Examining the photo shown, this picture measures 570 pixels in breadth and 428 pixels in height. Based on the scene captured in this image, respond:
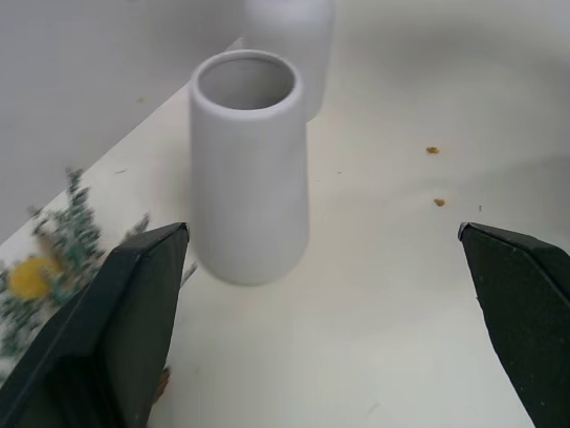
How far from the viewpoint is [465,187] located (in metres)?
0.35

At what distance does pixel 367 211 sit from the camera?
12.86 inches

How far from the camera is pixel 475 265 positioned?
0.317 feet

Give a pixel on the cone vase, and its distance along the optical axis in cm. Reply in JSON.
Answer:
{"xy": [249, 164], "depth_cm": 20.3}

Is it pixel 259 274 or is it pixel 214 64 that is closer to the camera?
pixel 214 64

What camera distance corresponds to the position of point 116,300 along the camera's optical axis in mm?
65

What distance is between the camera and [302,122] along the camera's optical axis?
213mm

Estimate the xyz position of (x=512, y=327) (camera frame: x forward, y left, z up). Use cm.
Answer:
(8.2, -4.5, -2.3)

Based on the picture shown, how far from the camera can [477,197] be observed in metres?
0.34

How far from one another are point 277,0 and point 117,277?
28.5 centimetres

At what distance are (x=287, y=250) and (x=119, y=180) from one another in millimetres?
161

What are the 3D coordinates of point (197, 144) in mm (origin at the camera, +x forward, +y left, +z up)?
(209, 44, 35)

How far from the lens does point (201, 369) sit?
0.25 meters

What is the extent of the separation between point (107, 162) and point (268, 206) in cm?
19.2

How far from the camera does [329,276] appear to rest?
0.29 meters

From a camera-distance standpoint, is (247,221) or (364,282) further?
(364,282)

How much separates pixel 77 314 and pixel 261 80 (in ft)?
0.60

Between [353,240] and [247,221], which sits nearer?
[247,221]
